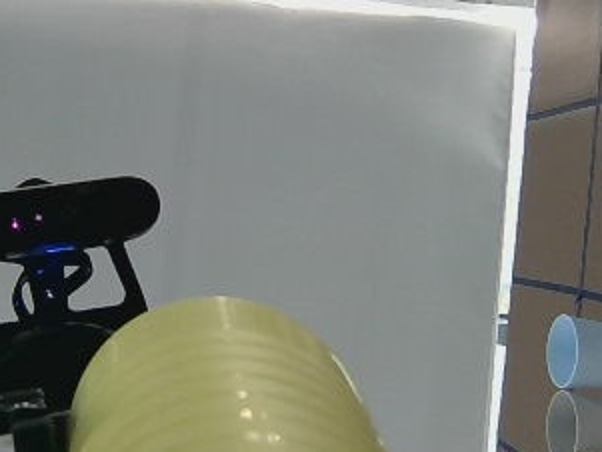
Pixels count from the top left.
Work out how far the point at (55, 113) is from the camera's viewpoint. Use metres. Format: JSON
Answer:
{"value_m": 2.02}
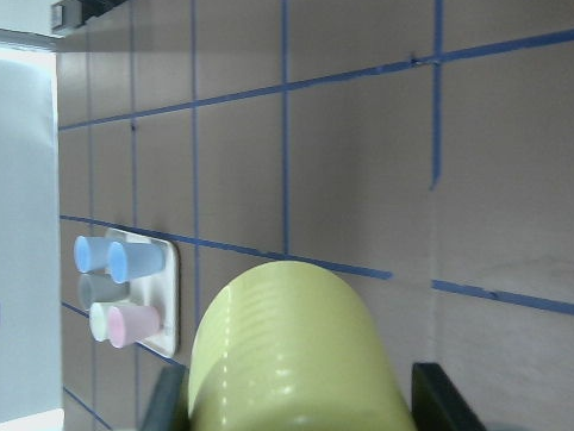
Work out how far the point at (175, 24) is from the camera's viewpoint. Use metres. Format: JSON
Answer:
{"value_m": 0.98}
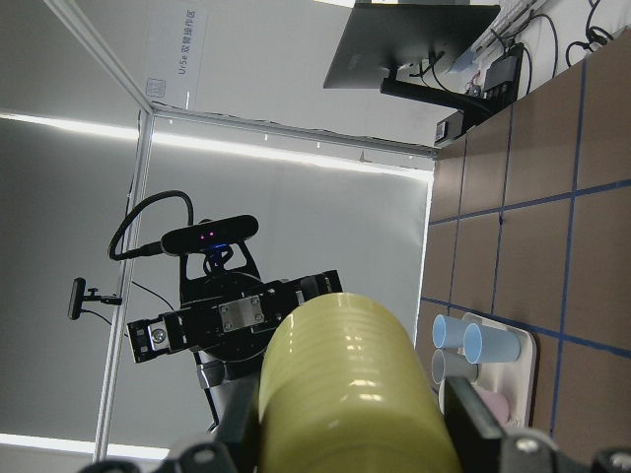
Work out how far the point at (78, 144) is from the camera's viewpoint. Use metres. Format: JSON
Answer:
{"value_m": 2.16}
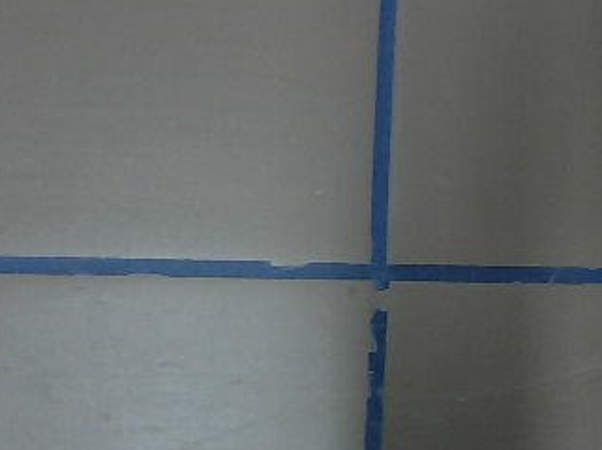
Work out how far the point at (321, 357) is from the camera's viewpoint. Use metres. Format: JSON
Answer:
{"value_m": 0.51}
